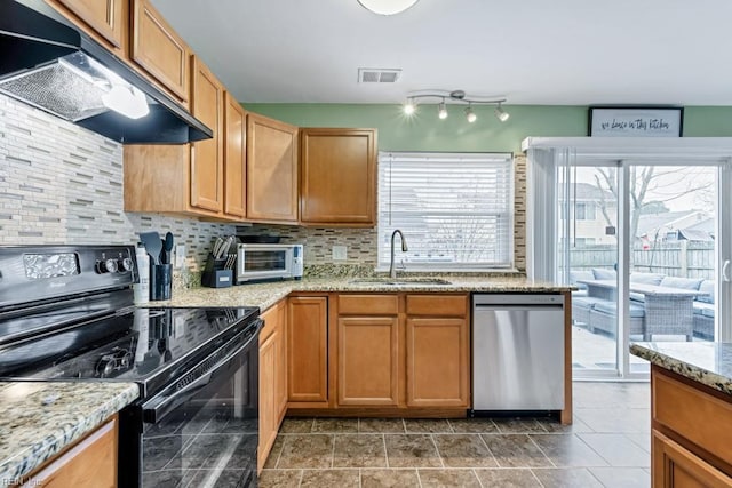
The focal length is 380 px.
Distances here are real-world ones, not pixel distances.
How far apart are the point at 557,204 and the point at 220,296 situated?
2.71 m

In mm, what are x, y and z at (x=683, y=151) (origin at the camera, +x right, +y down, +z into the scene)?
(2632, -768, 3121)

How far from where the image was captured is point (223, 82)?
2.81 m

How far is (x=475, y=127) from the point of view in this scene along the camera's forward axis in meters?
3.19

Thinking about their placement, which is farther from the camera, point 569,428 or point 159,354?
point 569,428

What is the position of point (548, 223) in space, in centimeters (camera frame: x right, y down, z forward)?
(151, -17, 311)

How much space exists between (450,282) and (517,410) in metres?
0.95

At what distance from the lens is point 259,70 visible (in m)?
2.59

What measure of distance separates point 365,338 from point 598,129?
261 cm

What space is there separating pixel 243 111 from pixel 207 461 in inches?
81.6

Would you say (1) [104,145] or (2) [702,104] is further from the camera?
(2) [702,104]

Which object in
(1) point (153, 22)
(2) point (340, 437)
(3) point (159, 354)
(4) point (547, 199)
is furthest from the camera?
(4) point (547, 199)

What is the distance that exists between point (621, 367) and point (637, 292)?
0.67 m

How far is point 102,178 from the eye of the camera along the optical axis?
66.4 inches

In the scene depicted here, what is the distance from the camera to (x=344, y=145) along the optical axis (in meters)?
2.83

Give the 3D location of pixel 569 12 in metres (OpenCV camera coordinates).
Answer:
(1.05, -1.20, 1.95)

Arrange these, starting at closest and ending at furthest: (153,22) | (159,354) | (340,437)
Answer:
(159,354) < (153,22) < (340,437)

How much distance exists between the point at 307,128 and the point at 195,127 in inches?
53.7

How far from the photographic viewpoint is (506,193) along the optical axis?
323cm

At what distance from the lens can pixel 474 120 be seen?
3.12 metres

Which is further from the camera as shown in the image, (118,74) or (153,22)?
(153,22)

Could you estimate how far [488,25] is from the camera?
6.78ft

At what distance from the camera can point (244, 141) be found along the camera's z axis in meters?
2.50
